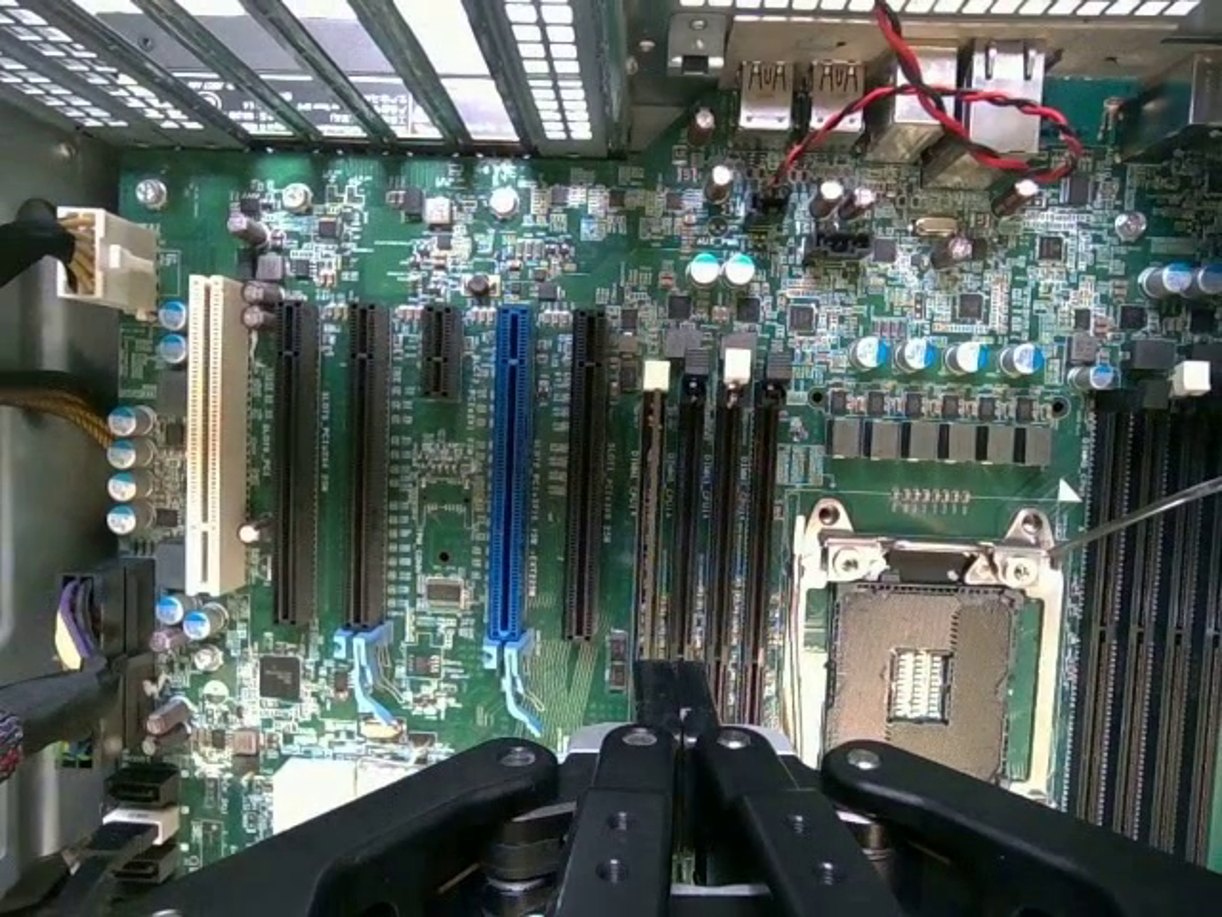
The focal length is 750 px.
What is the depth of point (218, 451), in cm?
19.9
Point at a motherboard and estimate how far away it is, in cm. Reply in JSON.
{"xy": [510, 428], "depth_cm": 20.2}
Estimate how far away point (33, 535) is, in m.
0.20
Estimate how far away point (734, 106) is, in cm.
20.0
